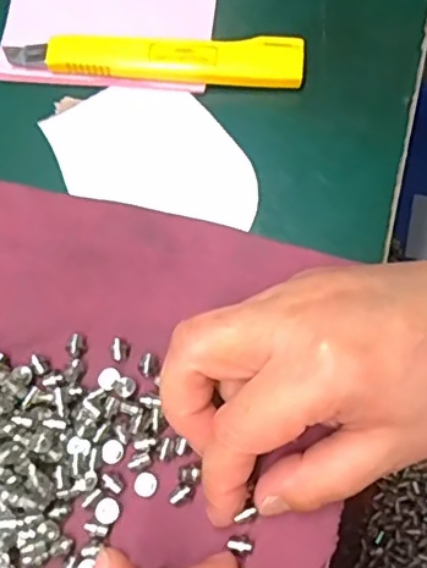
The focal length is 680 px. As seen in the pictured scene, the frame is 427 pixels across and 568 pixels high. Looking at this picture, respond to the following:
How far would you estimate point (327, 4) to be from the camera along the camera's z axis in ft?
1.047

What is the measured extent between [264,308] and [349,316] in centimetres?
2.9

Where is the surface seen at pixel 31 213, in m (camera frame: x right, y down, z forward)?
(-0.077, -0.030, 0.290)

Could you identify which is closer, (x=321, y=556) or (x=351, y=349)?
(x=351, y=349)

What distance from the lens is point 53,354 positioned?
27.2cm

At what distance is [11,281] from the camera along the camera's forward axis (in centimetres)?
28.1

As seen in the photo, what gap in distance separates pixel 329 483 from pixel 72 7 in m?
0.246

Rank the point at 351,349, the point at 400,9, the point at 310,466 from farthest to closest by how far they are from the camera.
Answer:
1. the point at 400,9
2. the point at 310,466
3. the point at 351,349

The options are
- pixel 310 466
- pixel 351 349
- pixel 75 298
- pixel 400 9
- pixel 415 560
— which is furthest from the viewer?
pixel 415 560

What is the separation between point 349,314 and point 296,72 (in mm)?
134

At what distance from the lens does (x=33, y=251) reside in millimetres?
285

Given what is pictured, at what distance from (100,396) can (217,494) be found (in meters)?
0.061

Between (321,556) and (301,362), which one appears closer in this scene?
(301,362)

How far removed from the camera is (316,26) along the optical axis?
0.317m

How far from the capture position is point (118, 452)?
10.13 inches

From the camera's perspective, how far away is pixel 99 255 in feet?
0.922

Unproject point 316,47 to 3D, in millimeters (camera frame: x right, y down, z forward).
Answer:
(47, -109, 315)

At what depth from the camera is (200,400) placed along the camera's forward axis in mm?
233

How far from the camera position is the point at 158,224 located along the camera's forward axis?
285 mm

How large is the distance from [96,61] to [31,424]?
0.517 feet

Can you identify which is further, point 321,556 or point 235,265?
point 235,265

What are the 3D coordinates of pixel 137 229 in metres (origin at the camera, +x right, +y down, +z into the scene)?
(-0.031, -0.023, 0.284)

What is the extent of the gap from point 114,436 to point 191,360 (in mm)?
56
